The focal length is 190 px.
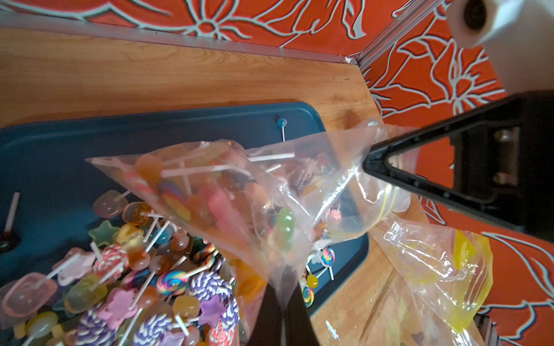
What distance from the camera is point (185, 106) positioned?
0.247m

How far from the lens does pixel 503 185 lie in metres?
0.109

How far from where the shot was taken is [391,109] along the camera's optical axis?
56.4 cm

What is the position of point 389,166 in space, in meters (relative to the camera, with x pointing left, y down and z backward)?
(-0.072, -0.001, -0.127)

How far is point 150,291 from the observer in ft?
0.489

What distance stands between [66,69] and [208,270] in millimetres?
234

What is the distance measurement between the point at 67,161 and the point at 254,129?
0.196 meters

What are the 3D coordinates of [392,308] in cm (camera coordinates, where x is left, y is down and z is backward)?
(-18.9, 22.4, -32.7)

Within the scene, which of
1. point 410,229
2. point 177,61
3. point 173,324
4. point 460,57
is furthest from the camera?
point 460,57

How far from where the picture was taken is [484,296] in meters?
0.302

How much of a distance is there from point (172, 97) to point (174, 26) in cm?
11.6

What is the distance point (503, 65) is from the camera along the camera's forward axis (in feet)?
0.416

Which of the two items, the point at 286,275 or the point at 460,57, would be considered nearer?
the point at 286,275

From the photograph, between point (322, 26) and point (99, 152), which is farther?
point (322, 26)

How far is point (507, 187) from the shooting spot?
4.25 inches

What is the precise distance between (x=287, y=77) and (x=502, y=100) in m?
0.305

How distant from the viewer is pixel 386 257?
0.359 meters

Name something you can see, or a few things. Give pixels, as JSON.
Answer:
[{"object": "ziploc bag", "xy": [269, 185]}]
